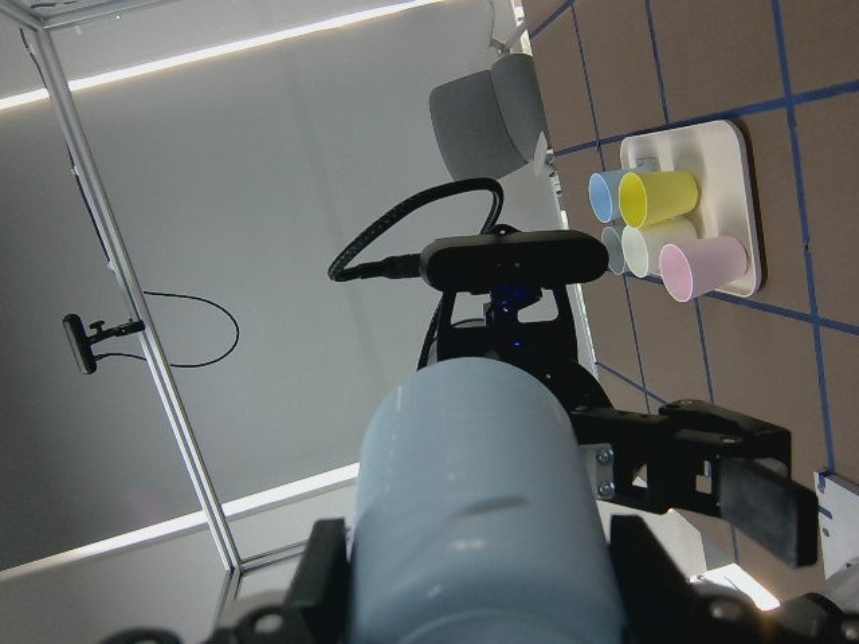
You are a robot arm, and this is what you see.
Input: Find the true width of the IKEA cup located at (651, 197). Tell me briefly.
Output: It measures about 0.066 meters.
Input: Give me the longest visible dimension of the IKEA cup located at (651, 197). Tell me briefly.
Output: Probably 0.103 meters.
Input: Looking at this photo, what's the depth of the IKEA cup located at (651, 197)? Tell me briefly.
Output: Estimated at 0.826 meters.
